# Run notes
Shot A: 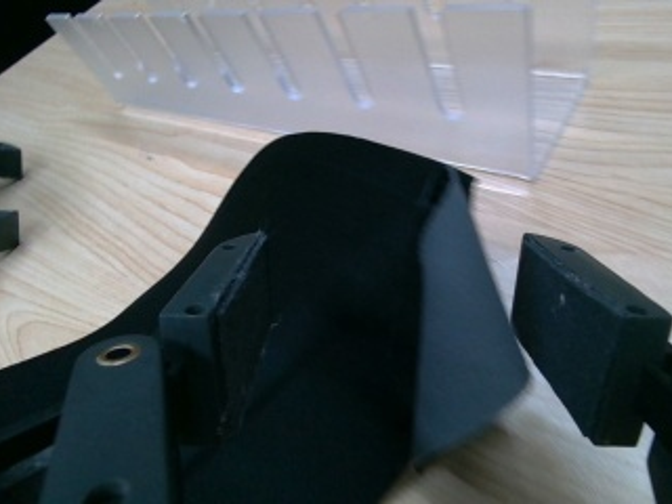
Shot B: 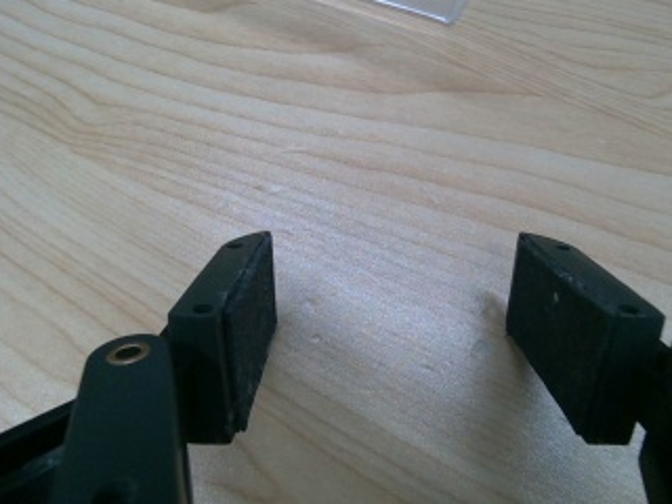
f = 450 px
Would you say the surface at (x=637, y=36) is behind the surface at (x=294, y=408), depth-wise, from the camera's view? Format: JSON {"answer": true}
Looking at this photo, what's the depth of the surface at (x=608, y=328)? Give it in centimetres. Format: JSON {"answer_cm": 6.2}
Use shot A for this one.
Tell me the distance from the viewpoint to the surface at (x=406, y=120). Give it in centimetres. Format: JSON {"answer_cm": 17.6}
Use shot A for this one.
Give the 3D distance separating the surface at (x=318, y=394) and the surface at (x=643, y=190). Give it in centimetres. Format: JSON {"answer_cm": 12.7}
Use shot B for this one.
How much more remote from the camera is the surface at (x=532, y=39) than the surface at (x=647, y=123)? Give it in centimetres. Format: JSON {"answer_cm": 2.1}
